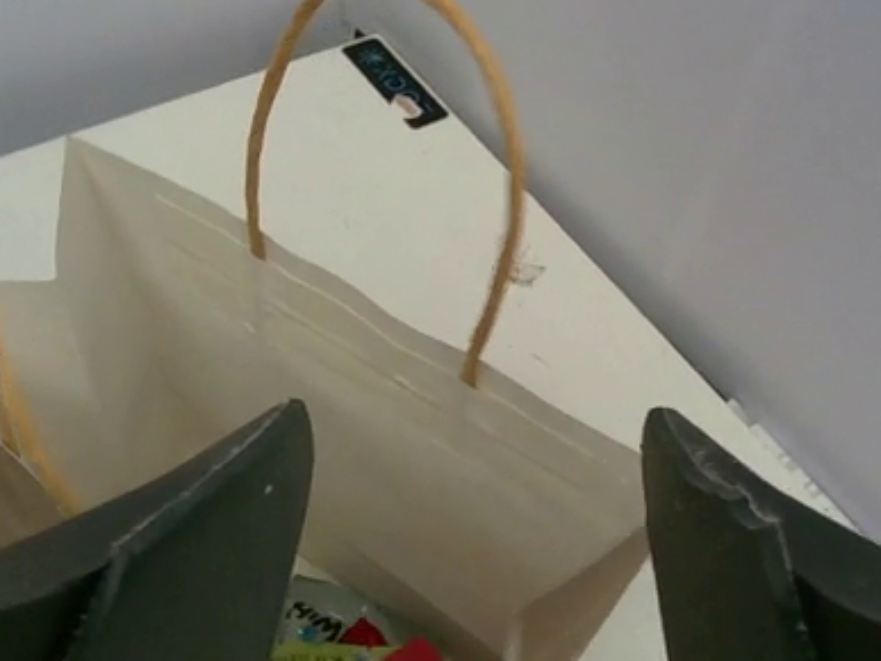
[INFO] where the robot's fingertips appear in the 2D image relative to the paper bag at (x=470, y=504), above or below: above
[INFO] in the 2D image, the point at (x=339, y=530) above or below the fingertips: below
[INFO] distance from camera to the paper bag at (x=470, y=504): 29 cm
